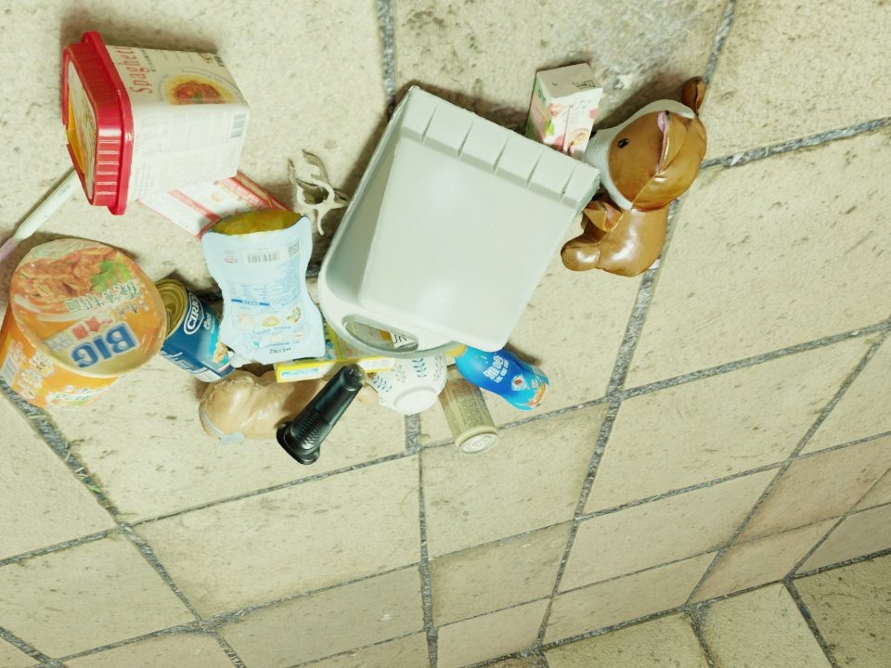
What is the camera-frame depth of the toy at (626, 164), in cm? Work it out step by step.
Edges: (698, 77), (606, 272)
Physical size across the view ≈ 22.2 cm
Apparent size = √((698 - 606)² + (272 - 77)²) = 216 px
Focal length ≈ 850 px
Distance = focal length × physical size / apparent size = 850 × 22.2 / 216 = 87.4 cm
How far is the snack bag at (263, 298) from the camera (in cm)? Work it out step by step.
Edges: (252, 211), (275, 363)
Physical size across the view ≈ 15.6 cm
Apparent size = √((275 - 252)² + (363 - 211)²) = 154 px
Distance = focal length × physical size / apparent size = 850 × 15.6 / 154 = 86.1 cm
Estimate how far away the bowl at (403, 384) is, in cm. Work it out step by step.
Edges: (368, 382), (446, 382)
Physical size across the view ≈ 10.3 cm
Apparent size = 446 - 368 = 78 px
Distance = focal length × physical size / apparent size = 850 × 10.3 / 78 = 112.2 cm
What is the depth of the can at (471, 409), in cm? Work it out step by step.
Edges: (449, 366), (483, 450)
Physical size across the view ≈ 12.5 cm
Apparent size = √((483 - 449)² + (450 - 366)²) = 91 px
Distance = focal length × physical size / apparent size = 850 × 12.5 / 91 = 116.8 cm
